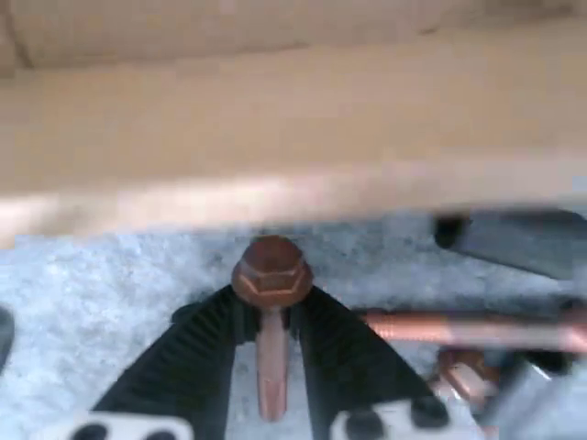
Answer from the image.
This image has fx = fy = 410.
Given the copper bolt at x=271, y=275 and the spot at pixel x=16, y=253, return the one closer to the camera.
The copper bolt at x=271, y=275.

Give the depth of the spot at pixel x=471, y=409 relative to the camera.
About 152 mm.

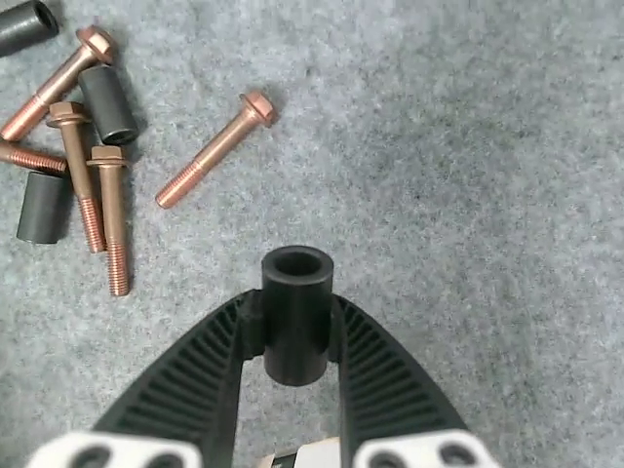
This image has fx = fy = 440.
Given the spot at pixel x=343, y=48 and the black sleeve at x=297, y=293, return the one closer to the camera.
The black sleeve at x=297, y=293.

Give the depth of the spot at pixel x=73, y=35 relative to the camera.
About 228 mm.

